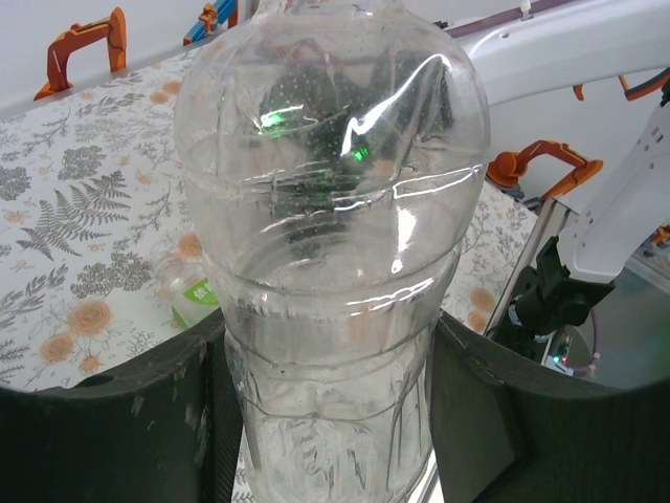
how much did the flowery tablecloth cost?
can't tell from a photo
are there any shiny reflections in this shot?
yes, there are bright white glare spots and streaks on the clear plastic up close.
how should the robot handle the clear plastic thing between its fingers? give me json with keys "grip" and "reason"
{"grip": "gentle, with light even pressure", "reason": "it looks like thin plastic that could dent or crumple if squeezed hard"}
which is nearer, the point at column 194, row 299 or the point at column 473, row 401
point at column 473, row 401
